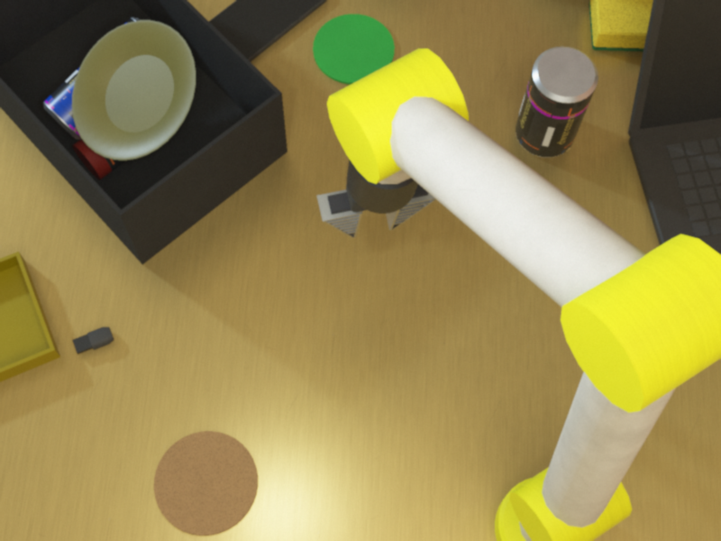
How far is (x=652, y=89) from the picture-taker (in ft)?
3.654

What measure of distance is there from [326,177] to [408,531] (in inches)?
15.17

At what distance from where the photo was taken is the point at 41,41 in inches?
47.41

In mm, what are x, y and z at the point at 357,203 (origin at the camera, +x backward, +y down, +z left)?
(-861, -55, 3)

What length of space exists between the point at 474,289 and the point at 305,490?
269 millimetres

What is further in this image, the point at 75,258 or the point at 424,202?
the point at 75,258

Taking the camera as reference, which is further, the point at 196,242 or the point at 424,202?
the point at 196,242

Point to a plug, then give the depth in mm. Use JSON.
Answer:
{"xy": [94, 340], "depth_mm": 1059}

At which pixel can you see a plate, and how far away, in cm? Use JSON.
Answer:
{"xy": [133, 90], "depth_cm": 106.6}

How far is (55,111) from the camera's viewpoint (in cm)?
107.8

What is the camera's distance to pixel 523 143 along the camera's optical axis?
1.155 meters

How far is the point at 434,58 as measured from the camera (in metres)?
0.720

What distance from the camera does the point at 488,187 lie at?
636 mm

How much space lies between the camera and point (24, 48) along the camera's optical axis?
47.13 inches

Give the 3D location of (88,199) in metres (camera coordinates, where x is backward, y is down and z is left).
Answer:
(-1.098, -0.073, 0.282)

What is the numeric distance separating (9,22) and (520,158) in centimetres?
57.5

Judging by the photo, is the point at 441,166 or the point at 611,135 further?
the point at 611,135

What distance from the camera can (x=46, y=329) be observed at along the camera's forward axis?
1.051m

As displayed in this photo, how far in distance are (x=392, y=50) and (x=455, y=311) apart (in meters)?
0.320
